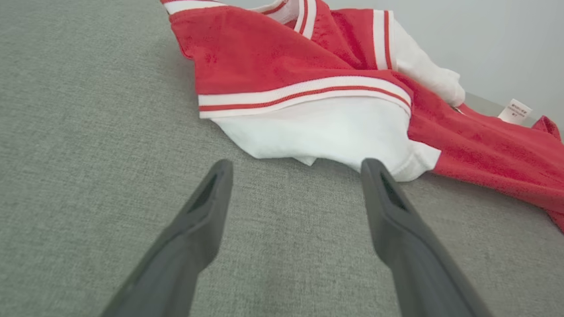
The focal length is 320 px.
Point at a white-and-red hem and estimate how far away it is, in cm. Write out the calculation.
Pixel: (258, 102)
Endpoints: (198, 98), (408, 95)
Span in the image = √((408 − 198)² + (98 − 95)²) = 210 px
Physical span ≈ 14.3 cm
Distance = focal length × physical span / span in the image = 320 × 14.3 / 210 = 21.8 cm
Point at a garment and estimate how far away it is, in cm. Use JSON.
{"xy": [323, 87], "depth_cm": 20.7}
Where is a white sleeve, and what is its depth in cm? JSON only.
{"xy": [412, 62], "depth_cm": 26.6}
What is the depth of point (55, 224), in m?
0.137
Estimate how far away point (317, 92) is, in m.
0.206
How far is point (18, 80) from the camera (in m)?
0.179
